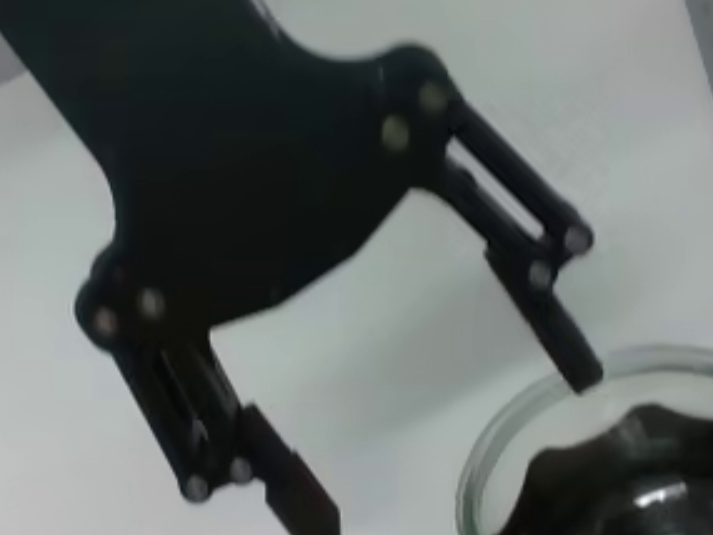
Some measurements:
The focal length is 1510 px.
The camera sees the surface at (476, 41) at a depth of 55.9 centimetres.
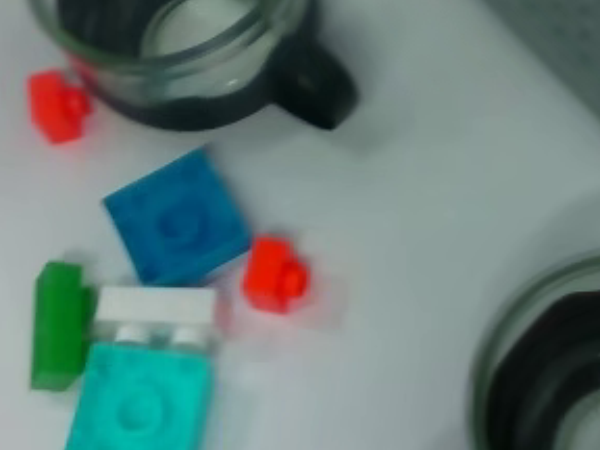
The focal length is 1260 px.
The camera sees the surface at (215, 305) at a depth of 32.9 centimetres.
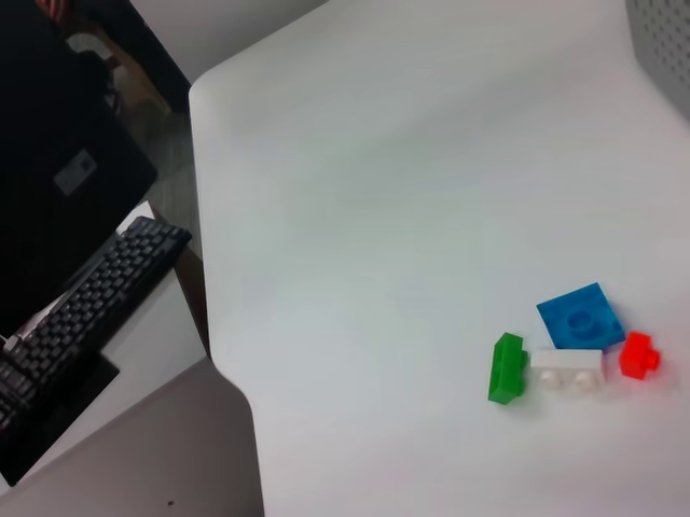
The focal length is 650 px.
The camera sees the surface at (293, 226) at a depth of 47.4 centimetres.
